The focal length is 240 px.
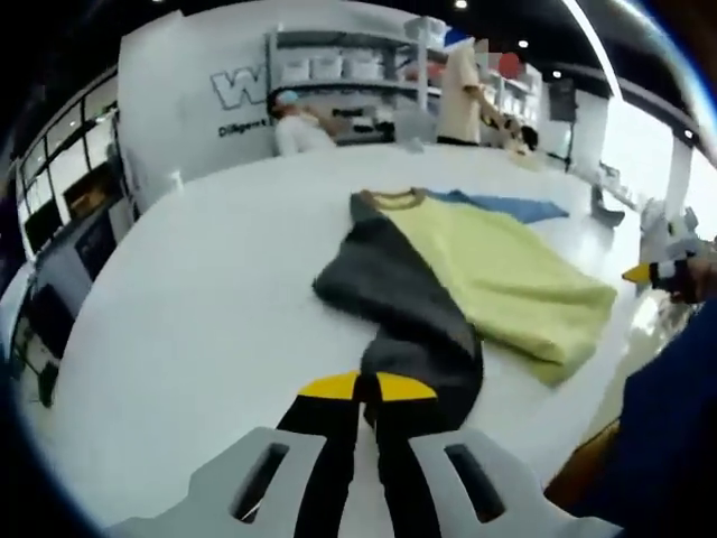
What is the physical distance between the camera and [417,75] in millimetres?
2033

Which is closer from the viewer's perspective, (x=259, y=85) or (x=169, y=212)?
(x=169, y=212)

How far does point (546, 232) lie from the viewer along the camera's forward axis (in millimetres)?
382

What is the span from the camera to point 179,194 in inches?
25.44

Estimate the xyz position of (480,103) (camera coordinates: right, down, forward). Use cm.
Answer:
(73.0, -103.8, 110.0)

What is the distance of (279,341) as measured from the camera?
0.206m

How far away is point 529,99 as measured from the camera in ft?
8.791

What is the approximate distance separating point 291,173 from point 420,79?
2220 millimetres

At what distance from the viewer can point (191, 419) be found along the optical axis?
0.131 m

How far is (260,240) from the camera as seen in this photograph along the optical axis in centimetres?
35.2

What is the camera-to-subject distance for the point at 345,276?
0.256 m

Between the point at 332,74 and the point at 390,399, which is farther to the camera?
the point at 332,74

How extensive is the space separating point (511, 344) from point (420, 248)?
17.1cm

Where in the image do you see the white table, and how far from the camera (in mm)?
(191, 303), 239 mm

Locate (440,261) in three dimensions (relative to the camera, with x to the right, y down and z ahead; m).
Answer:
(0.096, -0.009, 0.288)

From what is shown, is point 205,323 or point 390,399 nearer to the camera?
point 390,399

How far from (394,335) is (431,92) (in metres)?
2.845

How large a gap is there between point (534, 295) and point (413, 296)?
16.0 cm
